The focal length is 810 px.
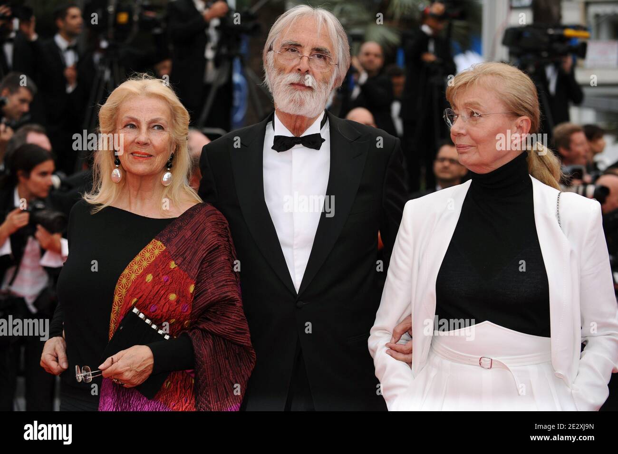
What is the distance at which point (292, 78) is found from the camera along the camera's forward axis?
2953 millimetres

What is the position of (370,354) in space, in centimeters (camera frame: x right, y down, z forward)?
(22, 46, 290)

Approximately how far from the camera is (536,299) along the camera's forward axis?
240cm

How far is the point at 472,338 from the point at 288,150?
1.01 m

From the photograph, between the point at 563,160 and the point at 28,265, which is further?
the point at 563,160

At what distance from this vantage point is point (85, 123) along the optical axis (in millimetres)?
6289

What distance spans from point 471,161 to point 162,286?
109 cm

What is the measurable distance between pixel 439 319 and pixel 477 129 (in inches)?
24.0

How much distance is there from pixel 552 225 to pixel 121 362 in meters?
1.38

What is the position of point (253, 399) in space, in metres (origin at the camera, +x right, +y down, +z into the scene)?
(-0.20, 0.61, 2.85)

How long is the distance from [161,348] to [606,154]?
903 cm

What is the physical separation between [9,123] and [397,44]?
8.04 m

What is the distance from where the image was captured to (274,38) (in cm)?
306

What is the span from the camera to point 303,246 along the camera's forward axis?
9.39ft

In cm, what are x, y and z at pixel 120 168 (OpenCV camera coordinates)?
(-68, -21, 289)

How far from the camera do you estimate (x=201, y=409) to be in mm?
2707

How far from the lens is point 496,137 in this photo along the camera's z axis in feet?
8.30

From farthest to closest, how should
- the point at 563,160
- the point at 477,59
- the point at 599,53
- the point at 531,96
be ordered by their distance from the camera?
the point at 599,53 > the point at 477,59 > the point at 563,160 > the point at 531,96

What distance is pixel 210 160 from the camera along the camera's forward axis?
3012 mm

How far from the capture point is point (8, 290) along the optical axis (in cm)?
441

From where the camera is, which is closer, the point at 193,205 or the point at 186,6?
the point at 193,205

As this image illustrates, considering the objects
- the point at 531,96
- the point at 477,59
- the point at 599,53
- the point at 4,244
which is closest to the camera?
the point at 531,96

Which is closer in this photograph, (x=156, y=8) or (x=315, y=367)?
(x=315, y=367)
